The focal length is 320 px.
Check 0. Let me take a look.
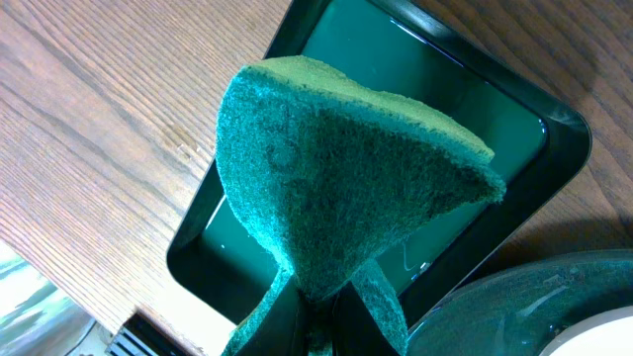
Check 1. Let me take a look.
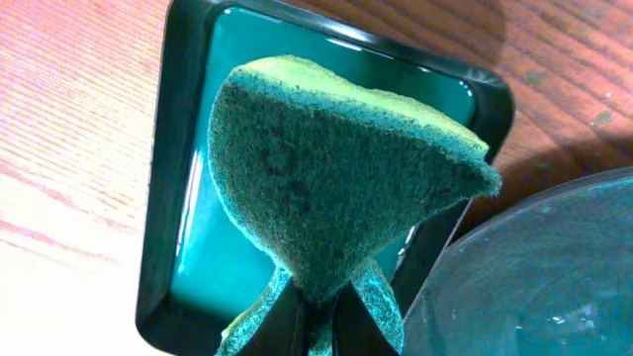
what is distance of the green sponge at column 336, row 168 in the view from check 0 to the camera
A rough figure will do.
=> ~7 cm
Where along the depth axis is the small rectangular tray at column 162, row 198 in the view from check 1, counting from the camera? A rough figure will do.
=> ~22 cm
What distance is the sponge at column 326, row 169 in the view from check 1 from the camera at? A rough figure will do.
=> ~8 cm
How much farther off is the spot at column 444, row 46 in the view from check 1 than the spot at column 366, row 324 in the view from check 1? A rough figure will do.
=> ~13 cm
